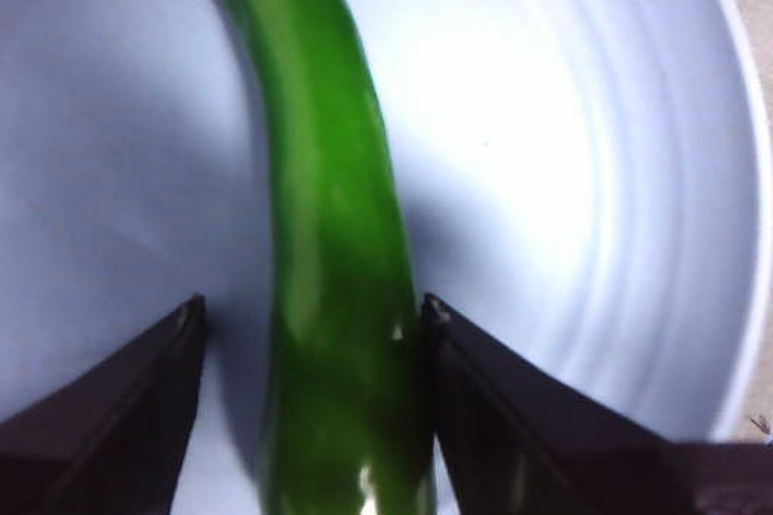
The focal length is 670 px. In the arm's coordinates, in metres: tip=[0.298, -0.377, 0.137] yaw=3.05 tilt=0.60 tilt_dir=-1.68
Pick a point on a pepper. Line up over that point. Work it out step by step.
Pepper: at (332, 243)
Going straight down, the gripper lands at: (312, 318)
Error right in the image ≈ 0.003 m
Error up in the image ≈ 0.012 m
Image right, in the arm's axes = (cos(yaw), sin(yaw)) = (cos(3.05), sin(3.05)) = (-0.996, 0.091)
Image up, in the arm's axes = (-sin(yaw), cos(yaw)) = (-0.091, -0.996)
Move = error right × image right + error up × image up = 0.003 × (-0.996, 0.091) + 0.012 × (-0.091, -0.996) = (-0.004, -0.012) m
Target = tip + move = (0.298, -0.377) + (-0.004, -0.012) = (0.294, -0.389) m
Length of the move = √((-0.004)² + (-0.012)²) = 0.013 m
Already lined up (within 0.02 m)? 0.013 < 0.02, so yes
